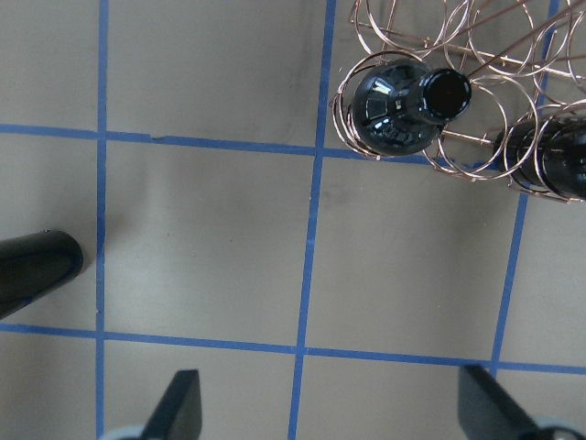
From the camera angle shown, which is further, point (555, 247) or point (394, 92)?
point (555, 247)

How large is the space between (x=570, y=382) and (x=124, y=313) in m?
0.55

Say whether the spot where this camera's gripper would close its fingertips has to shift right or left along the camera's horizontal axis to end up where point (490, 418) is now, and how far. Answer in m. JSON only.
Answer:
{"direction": "right", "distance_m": 0.044}

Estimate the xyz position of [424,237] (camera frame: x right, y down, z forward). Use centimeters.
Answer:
(14.6, 2.4, 49.1)

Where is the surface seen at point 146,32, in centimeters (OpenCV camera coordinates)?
(-16.3, -19.9, 45.5)

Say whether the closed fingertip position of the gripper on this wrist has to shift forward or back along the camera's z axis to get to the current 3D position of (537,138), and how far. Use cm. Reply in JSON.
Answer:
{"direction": "forward", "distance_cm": 20.3}

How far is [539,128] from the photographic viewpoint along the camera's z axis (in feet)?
1.20

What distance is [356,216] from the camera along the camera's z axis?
0.49m

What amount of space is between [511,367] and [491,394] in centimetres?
46.5

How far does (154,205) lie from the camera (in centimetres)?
48.8

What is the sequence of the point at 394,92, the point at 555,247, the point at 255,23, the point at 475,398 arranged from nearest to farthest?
the point at 475,398 → the point at 394,92 → the point at 255,23 → the point at 555,247

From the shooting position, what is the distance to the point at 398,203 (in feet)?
1.59

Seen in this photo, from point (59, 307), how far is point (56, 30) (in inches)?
12.47

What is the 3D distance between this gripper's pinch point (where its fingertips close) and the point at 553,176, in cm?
29.5

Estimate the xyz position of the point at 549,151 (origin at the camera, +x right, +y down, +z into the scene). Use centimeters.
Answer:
(21.1, -5.5, 35.4)

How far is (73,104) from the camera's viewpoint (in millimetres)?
469

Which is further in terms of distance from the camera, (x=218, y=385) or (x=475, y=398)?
(x=218, y=385)

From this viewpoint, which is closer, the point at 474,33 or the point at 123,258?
the point at 474,33

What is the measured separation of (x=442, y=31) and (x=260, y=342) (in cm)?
39.5

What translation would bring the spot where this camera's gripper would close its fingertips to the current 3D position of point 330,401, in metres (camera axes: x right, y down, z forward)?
(0.030, 0.170, 0.368)

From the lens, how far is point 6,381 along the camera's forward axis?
527 mm

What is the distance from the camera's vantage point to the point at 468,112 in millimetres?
466

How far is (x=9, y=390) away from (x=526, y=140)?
65.7 cm

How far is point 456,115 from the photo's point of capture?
22.2 centimetres

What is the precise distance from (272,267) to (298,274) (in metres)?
0.03

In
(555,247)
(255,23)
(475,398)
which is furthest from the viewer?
(555,247)

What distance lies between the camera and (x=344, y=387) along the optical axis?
52.4 cm
